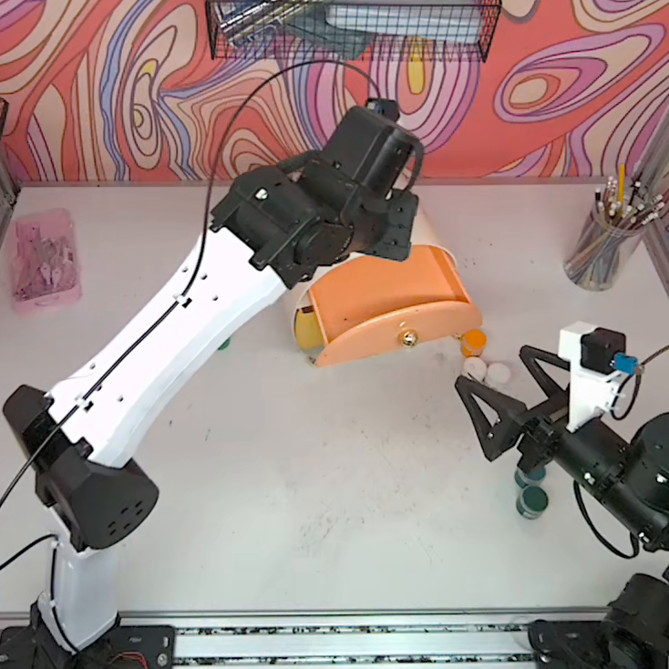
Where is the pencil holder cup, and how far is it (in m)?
(622, 209), 0.968 m
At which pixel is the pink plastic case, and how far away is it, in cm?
(43, 263), 109.1 cm
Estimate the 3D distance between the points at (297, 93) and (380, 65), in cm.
14.6
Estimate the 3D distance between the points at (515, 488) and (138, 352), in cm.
62.6
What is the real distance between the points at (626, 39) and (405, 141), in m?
0.73
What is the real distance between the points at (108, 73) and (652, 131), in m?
0.95
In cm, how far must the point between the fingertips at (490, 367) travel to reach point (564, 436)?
10.6
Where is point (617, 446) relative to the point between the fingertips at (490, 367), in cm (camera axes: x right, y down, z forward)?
8.3, 5.1, -10.1
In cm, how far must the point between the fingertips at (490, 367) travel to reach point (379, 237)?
19.7
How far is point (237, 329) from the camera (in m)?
0.50
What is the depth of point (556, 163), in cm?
124.9
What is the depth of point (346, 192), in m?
0.51
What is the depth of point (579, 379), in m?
0.58
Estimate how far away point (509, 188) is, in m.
1.25
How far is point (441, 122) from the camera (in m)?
1.17
